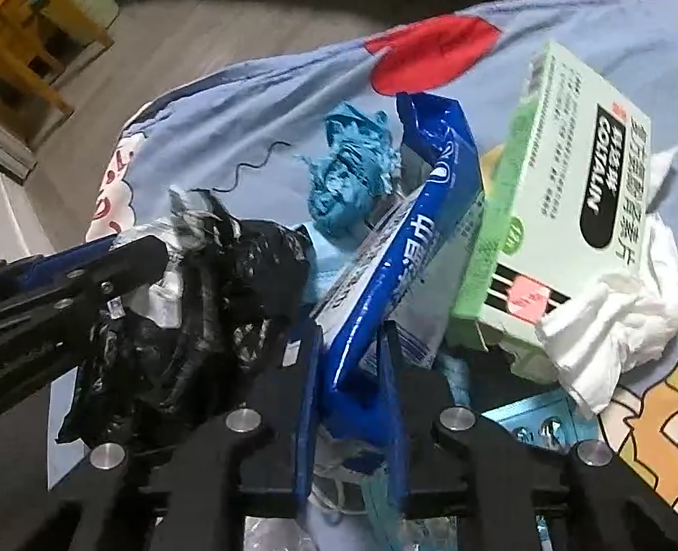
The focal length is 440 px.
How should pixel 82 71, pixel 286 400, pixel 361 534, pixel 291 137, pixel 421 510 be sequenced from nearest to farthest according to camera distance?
pixel 421 510, pixel 286 400, pixel 361 534, pixel 291 137, pixel 82 71

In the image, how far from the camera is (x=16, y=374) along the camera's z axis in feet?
0.31

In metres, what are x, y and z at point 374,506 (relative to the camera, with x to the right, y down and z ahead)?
(0.014, 0.096, 0.164)

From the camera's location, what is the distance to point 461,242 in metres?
0.15

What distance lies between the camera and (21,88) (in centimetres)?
115.7

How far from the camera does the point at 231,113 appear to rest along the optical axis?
11.86 inches

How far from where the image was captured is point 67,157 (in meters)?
0.91

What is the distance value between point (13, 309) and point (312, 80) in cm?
23.6

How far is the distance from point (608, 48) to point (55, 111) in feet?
4.55

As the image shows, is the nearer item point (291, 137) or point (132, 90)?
point (291, 137)

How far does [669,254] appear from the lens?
0.16 meters

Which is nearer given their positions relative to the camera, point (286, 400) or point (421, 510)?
point (421, 510)

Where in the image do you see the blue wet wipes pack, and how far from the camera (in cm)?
(413, 250), 12.6 cm

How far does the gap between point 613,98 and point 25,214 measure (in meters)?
1.07

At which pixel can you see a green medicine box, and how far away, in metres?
[557, 207], 0.148 metres

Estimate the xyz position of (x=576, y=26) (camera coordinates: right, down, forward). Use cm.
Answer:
(15.4, -15.7, 22.0)

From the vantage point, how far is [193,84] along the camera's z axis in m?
0.33

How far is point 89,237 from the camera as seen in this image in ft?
1.02

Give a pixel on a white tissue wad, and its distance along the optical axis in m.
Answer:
(621, 322), 0.139 m

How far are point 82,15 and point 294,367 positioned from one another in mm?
1405
